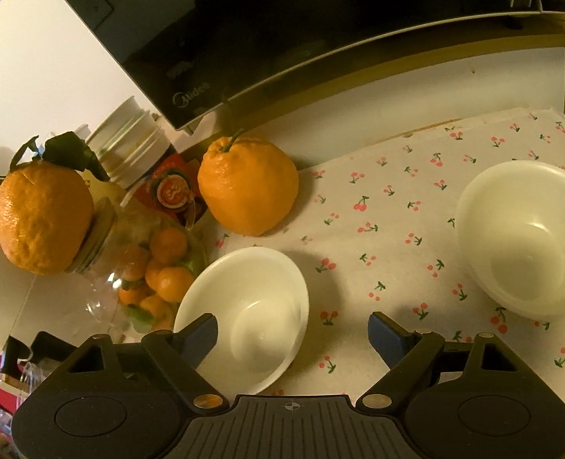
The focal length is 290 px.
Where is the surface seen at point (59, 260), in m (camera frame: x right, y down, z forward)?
(-0.178, 0.021, 0.178)

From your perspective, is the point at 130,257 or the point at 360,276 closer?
the point at 360,276

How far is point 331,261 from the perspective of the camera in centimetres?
23.0

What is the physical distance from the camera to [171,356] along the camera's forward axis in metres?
0.075

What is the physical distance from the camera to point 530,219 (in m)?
0.152

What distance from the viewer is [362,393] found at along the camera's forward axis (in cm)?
15.6

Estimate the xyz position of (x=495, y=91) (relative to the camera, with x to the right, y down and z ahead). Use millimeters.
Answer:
(229, -156, 224)

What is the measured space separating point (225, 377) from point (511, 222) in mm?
245

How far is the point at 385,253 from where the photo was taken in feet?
0.685

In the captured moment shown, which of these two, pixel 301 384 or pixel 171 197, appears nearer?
pixel 301 384

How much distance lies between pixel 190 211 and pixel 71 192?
0.501ft

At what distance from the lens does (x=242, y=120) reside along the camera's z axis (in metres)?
0.300

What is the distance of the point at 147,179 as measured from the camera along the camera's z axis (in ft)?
0.910

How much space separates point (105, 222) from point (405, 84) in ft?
1.022

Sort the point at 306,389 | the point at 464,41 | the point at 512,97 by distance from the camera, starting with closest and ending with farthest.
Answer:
the point at 306,389 < the point at 464,41 < the point at 512,97

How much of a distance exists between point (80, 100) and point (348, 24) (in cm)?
59.5

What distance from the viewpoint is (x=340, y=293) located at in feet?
0.682

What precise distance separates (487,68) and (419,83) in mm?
84

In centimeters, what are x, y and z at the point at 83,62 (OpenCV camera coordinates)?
(-41.0, -35.0, 40.8)

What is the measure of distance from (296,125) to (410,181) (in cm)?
13.6

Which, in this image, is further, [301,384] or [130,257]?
[130,257]

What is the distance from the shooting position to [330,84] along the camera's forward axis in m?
0.259

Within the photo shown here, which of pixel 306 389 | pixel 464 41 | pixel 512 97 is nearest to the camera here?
pixel 306 389
